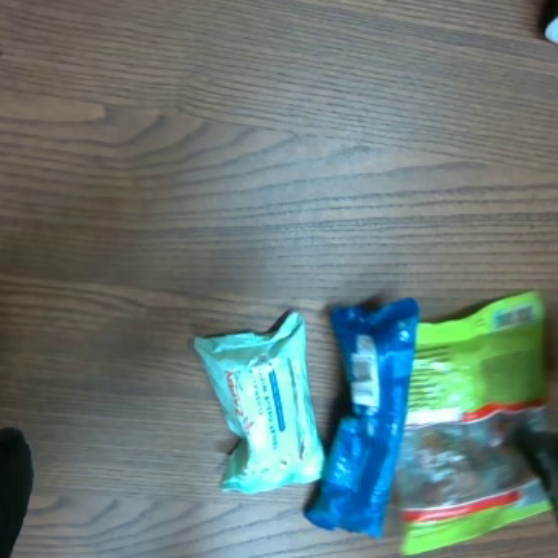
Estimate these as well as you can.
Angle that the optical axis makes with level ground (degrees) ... 80
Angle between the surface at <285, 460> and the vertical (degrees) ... 69
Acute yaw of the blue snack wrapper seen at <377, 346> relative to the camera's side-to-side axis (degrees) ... 83
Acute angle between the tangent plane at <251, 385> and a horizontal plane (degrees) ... 4
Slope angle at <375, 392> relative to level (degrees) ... 10
